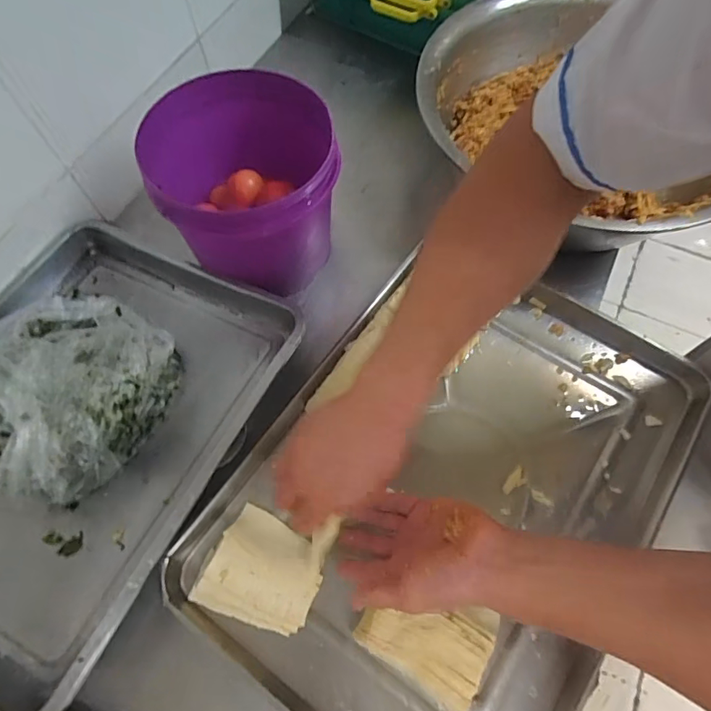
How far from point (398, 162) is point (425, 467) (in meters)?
0.536

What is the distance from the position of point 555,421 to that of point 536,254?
0.303m

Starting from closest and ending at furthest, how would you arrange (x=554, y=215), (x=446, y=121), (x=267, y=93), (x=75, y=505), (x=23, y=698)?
(x=554, y=215) → (x=23, y=698) → (x=75, y=505) → (x=267, y=93) → (x=446, y=121)

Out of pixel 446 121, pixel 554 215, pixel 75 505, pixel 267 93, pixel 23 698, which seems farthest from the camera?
pixel 446 121

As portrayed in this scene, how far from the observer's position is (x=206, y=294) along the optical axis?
646mm

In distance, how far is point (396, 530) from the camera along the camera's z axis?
0.484 meters

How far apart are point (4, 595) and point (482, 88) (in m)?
0.922

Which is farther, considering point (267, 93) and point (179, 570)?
point (267, 93)

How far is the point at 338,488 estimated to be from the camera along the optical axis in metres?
0.383

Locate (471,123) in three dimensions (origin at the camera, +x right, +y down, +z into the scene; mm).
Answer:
(180, -359, 751)

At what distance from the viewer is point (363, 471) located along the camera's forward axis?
15.05 inches

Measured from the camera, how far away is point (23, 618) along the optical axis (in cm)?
48.4

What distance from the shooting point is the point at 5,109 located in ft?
1.812

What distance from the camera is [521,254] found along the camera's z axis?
0.376m

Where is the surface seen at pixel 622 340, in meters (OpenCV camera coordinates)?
(0.348, -0.019, 0.623)

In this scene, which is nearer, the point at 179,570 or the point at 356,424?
the point at 356,424

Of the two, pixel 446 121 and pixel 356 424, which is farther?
pixel 446 121

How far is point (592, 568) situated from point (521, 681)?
8.57 inches

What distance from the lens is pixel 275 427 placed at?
0.573 metres

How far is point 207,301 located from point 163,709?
18.24 inches

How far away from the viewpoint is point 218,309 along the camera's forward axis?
645 millimetres

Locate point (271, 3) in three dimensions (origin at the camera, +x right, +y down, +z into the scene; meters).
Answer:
(-0.154, -0.645, 0.894)

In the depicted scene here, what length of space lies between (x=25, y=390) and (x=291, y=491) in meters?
0.296
